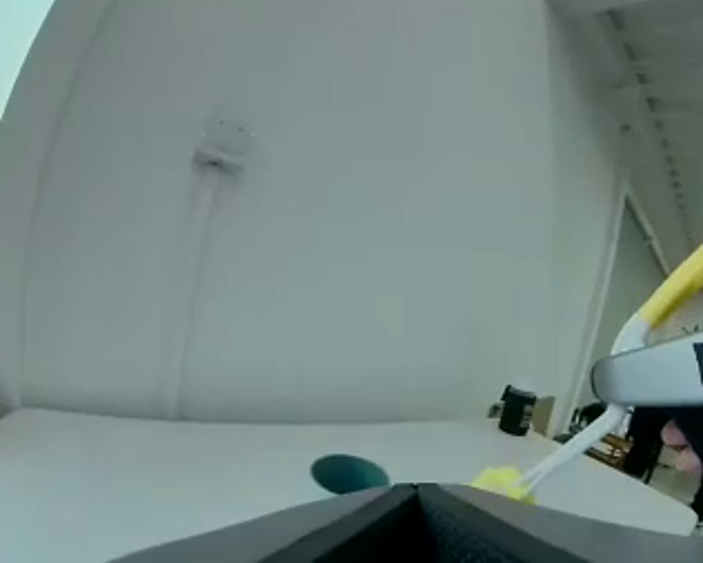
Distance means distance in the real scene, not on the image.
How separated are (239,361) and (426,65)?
2.624 ft

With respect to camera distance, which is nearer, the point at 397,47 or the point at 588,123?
the point at 397,47

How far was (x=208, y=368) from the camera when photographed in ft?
1.978

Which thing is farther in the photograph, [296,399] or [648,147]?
[648,147]

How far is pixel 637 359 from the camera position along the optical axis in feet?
0.381

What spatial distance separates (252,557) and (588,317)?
197.8 centimetres

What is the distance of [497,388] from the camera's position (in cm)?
108.2

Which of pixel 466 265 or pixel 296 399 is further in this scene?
pixel 466 265

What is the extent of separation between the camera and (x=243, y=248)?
619 mm

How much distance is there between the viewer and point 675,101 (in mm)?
1356

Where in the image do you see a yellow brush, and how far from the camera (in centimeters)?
[688, 279], 12.1 centimeters

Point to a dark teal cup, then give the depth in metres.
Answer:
(345, 470), 0.315 metres

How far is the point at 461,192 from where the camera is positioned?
0.871 metres

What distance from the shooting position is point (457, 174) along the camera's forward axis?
854mm

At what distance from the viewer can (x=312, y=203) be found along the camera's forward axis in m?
0.670

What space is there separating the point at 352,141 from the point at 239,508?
0.676m

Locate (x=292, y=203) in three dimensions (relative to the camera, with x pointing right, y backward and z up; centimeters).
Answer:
(-11.4, -65.2, 15.0)

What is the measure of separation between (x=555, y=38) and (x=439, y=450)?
5.003 feet

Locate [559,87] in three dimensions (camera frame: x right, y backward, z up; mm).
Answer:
(785, -1097, 796)
